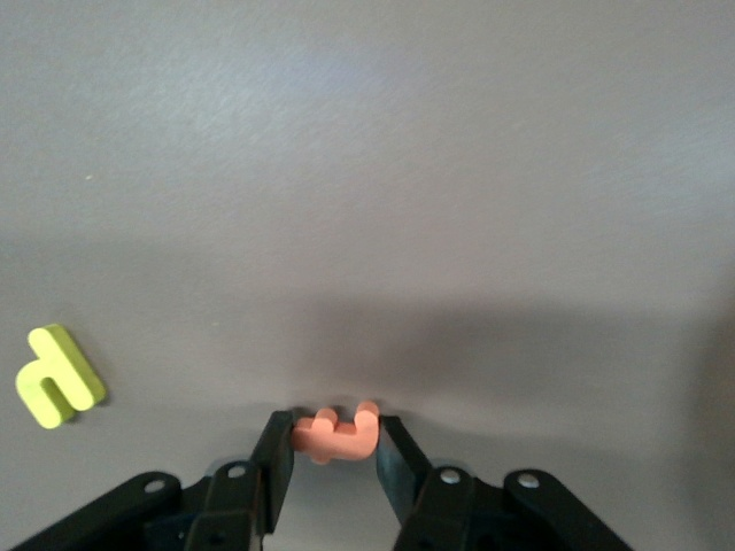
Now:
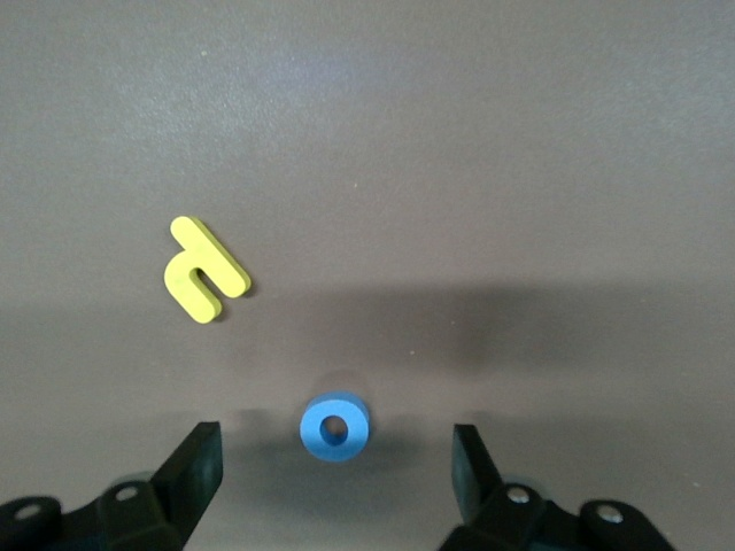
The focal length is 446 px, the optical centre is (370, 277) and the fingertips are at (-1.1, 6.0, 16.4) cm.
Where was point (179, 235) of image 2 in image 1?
[35, 345]
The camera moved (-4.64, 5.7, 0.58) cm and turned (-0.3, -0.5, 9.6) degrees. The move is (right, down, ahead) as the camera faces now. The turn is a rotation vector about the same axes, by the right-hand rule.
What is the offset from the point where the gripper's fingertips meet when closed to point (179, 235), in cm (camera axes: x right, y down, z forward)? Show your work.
Same point in image 1: (35, 345)
Lens distortion: small
Corrected for the turn = (35, 345) rotated by (0.3, 0.5, -9.6) degrees = (57, 396)
Disparity in y = 396 − 235 = 161 px
Pixels from centre = 396 − 277 = 119 px
Depth = (focal length × move down − pixels from centre × move ahead) ÷ disparity = (446 × 5.7 − 119 × 0.58) ÷ 161 = (2542.2 − 69.02) ÷ 161 = 2473.18 ÷ 161 = 15.4 cm
Right of the camera = (x − centre x) × depth ÷ focal length = (179 − 370) × 15.4 ÷ 446 = -6.6 cm
Down from the camera = (y − centre y) × depth ÷ focal length = (235 − 277) × 15.4 ÷ 446 = -1.5 cm
Offset = (right, down, depth) − fingertips = (-6.6, -1.5, 15.4) − (-1.1, 6.0, 16.4) = (-5.5, -7.5, -1.0) cm
If I closed now, would that point be between the fingertips? no
